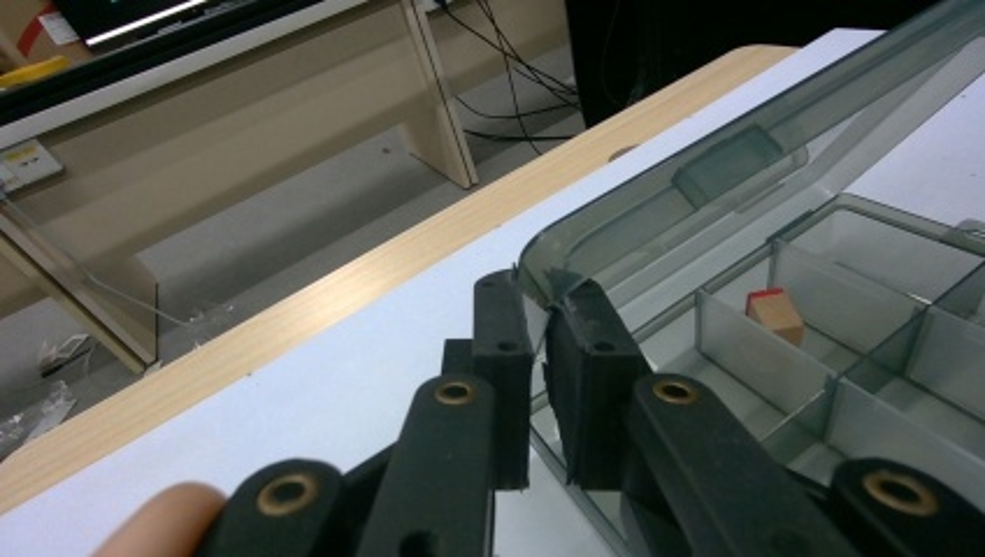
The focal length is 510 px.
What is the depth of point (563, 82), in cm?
216.9
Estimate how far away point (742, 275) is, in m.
0.231
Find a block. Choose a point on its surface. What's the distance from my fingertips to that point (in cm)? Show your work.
Where the fingertips would meet: at (538, 308), depth ~ 11.2 cm
Block: at (774, 316), depth ~ 20.6 cm
Ahead = object depth - fingertip depth = 20.6 - 11.2 = 9.4 cm
Right of the fingertips ~ 10.6 cm
Down from the fingertips ~ 0.9 cm
Straight-line distance = sqrt(ahead**2 + right**2 + down**2) = sqrt(9.4**2 + 10.6**2 + 0.9**2) = 14.2 cm
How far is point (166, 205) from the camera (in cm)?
139.9
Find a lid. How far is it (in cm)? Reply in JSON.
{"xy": [746, 152], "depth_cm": 11.2}
